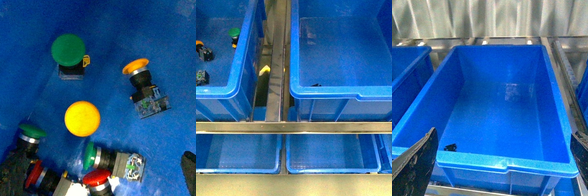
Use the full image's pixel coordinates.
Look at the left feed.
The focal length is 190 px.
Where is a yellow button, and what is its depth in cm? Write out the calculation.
Location: (82, 118)
Endpoints: (82, 100), (82, 137)
Apparent size = 137 - 100 = 37 px
Real size ~ 3.8 cm
Distance from the camera = focal length * real size / apparent size = 190 * 3.8 / 37 = 19.5 cm
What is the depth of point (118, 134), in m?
0.27
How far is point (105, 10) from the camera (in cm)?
30.0
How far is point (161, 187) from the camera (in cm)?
25.8
